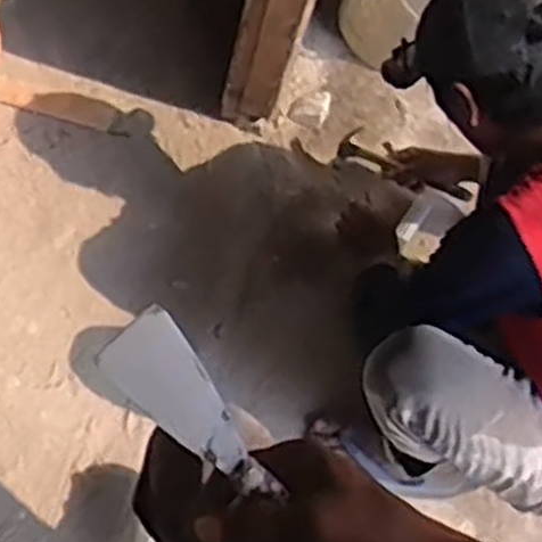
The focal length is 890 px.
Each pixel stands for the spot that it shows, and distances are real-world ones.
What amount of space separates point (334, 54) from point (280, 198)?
41.3 centimetres

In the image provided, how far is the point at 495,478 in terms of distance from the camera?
4.155ft

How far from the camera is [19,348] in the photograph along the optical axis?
1.512m

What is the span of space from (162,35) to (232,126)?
0.788 ft

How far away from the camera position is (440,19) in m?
1.135

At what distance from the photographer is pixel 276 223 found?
1.737 metres

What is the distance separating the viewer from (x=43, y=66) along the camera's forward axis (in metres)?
1.741

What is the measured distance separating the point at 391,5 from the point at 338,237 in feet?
1.594

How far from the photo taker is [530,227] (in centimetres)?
111.0

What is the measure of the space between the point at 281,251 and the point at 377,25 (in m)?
0.511

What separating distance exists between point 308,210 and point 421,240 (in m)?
0.224

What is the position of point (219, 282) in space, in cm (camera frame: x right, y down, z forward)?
(-9.8, 2.0, 165.0)

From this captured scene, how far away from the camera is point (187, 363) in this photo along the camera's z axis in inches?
19.63

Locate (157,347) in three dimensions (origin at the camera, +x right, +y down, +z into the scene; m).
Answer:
(-0.063, 0.042, 0.490)

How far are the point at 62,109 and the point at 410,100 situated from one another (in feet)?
2.357

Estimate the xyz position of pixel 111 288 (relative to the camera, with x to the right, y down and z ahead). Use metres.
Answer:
(-0.290, 0.031, 1.599)

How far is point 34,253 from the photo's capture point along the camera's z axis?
1.587 meters

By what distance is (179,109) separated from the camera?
1.761 m
